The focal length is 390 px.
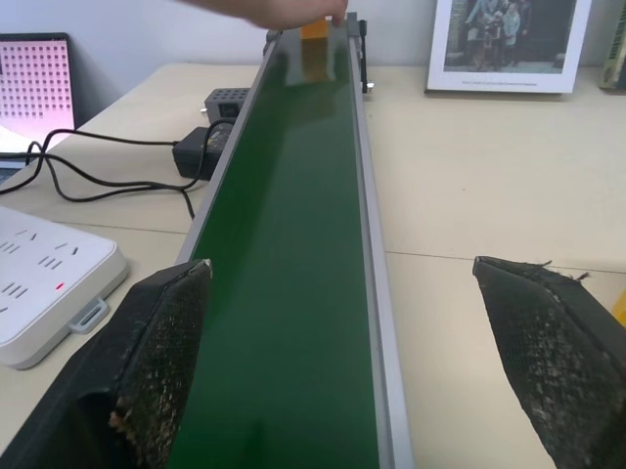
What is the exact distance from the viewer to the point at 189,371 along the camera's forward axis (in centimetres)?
8.2

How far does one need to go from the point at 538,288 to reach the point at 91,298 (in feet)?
0.871

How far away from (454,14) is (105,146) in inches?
17.92

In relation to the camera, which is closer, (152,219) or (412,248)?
(412,248)

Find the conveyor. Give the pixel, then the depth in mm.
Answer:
(294, 294), 170 mm

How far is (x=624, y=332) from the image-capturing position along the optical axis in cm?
6.2

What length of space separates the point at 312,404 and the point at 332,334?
2.9 cm

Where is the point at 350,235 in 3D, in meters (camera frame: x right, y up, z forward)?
(0.019, 0.000, 0.195)

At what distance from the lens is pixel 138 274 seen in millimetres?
291

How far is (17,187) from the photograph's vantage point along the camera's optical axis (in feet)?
1.310

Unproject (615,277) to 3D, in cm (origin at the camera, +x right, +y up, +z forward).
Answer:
(20.3, -2.8, 25.5)

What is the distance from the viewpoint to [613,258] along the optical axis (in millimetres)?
267

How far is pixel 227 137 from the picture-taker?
37.4 cm

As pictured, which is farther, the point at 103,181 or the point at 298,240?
the point at 103,181

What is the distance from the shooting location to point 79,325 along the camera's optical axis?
0.808 ft

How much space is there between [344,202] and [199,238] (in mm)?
81

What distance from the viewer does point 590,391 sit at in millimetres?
61

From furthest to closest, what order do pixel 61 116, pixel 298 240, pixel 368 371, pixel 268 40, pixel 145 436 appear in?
pixel 61 116 → pixel 268 40 → pixel 298 240 → pixel 368 371 → pixel 145 436
